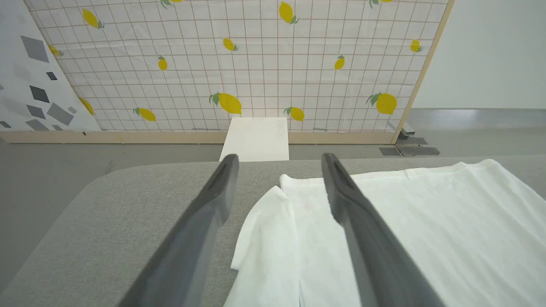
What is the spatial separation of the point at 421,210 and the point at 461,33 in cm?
94.9

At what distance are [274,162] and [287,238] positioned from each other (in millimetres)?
148

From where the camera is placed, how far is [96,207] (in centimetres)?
30.5

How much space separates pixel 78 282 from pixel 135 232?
0.235 feet

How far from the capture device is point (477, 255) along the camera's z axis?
23.0cm

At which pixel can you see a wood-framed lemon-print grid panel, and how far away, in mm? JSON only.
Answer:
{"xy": [255, 61], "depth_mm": 704}

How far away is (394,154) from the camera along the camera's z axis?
89.7cm

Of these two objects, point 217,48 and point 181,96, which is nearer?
point 217,48

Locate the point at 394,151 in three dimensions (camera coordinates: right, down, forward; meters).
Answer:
(0.520, -0.011, 0.913)

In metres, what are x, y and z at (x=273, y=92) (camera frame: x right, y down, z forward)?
(0.002, -0.225, 0.783)

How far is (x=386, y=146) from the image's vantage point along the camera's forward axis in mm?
935

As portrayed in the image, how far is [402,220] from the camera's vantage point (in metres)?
0.265

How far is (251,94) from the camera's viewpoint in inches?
30.95

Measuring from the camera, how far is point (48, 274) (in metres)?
0.228

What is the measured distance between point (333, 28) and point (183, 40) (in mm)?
470

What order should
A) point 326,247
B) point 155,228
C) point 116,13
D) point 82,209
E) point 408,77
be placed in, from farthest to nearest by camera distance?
point 408,77
point 116,13
point 82,209
point 155,228
point 326,247

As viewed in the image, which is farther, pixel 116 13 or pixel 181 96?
pixel 181 96

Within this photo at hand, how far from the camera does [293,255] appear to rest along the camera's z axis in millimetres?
228
